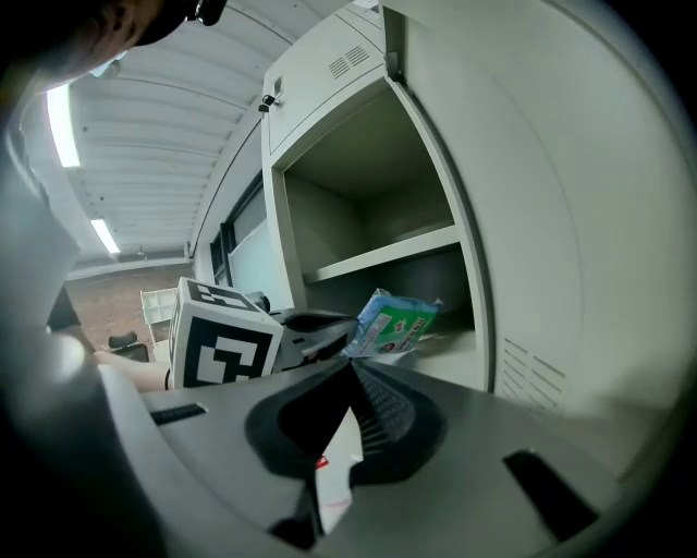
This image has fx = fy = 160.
how much farther is the spot at pixel <218, 179> compared to the blue packet at <391, 324>
Roughly is fine.
About 1290 mm

how much farther is the spot at pixel <394, 266> compared to the spot at pixel <320, 222>
Roughly is fine.
About 191 mm

how much farther is the spot at pixel <374, 223> compared to the spot at pixel <460, 167>
Roughly is fine.
About 491 mm

how much farther is the spot at pixel <219, 227> compared to the spot at pixel <451, 350>
Roughly is fine.
About 2191 mm

